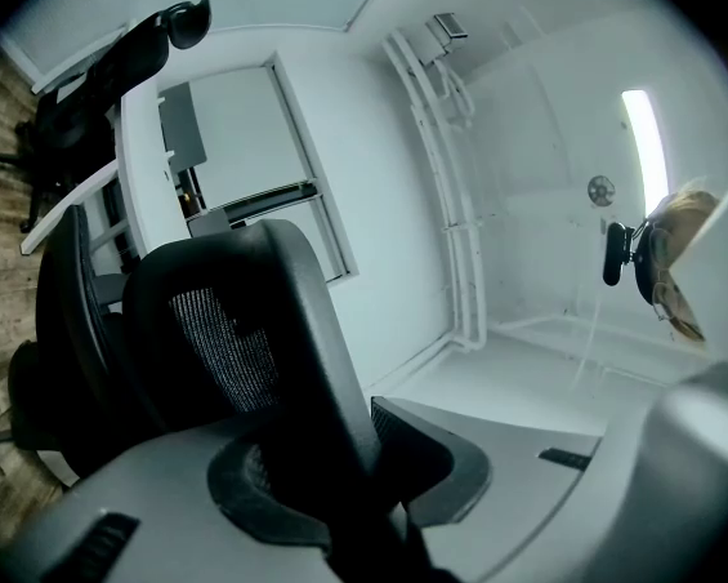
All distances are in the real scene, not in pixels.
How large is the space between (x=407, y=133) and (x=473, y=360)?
259.6 cm

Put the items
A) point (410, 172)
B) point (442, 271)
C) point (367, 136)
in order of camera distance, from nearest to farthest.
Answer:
point (367, 136) < point (410, 172) < point (442, 271)

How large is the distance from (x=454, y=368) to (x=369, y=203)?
1967mm

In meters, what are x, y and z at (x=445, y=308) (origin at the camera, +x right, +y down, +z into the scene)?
(0.949, 0.196, 2.204)

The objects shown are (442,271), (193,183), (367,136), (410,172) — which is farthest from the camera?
(442,271)

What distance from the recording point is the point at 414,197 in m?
1.80

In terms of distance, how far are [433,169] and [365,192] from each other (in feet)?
2.39

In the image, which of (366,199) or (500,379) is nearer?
(366,199)

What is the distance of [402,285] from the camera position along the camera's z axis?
1827 millimetres

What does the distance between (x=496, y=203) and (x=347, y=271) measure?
1859 millimetres

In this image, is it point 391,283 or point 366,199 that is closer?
point 366,199

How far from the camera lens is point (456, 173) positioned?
1.49 metres

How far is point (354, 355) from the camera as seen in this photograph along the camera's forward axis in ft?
5.37

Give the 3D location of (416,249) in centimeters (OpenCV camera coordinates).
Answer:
(51.6, -41.0, 187.4)

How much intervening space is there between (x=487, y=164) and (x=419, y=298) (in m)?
1.68

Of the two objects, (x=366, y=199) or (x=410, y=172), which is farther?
(x=410, y=172)

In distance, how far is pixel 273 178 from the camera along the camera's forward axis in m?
1.28

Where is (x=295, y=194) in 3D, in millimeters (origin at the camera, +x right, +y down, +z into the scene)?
(-535, -790, 1429)

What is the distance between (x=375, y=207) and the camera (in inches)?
62.78

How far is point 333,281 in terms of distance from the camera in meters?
1.61

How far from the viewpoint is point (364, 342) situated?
1.67 m

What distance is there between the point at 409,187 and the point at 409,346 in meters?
1.58

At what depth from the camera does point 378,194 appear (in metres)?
1.59
